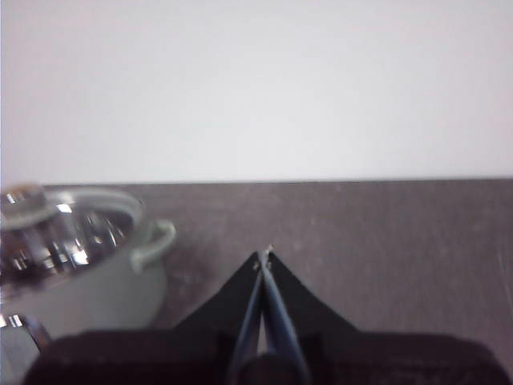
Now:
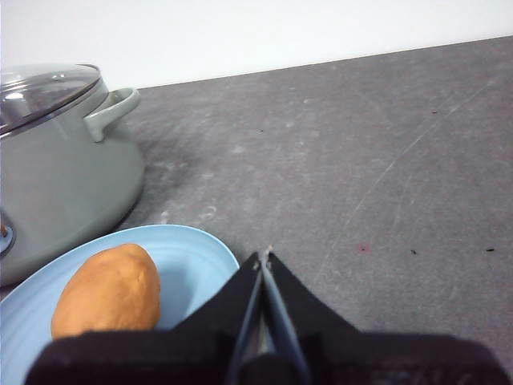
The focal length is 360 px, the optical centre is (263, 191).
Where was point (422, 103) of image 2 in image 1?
[415, 242]
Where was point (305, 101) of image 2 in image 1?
[312, 220]
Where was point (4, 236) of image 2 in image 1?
hidden
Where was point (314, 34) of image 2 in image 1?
[322, 156]
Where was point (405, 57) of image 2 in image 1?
[402, 186]
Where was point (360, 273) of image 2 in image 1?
out of view
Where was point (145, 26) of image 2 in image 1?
[175, 134]
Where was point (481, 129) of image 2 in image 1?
[465, 279]
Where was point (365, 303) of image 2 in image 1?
out of view
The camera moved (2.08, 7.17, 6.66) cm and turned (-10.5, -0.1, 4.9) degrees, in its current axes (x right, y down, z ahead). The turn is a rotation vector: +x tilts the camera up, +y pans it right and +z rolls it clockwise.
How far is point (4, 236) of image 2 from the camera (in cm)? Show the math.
Same point in image 1: hidden, so can't triangulate
Depth ≈ 28.5 cm
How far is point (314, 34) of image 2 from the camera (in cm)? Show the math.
Same point in image 1: (322, 156)
Lens distortion: small
With the camera's turn undone = (322, 156) rotated by (10.5, 0.1, -4.9) degrees = (319, 82)
Shift in y = 82 - 34 = 48 px
Pixels from centre = 82 - 191 = -109 px
Depth = (focal length × move down - pixels from centre × move ahead) / shift = (360 × 7.17 - (-109) × 6.66) / 48 = (2581.2 - (-725.94)) / 48 = 3307.14 / 48 = 68.9 cm
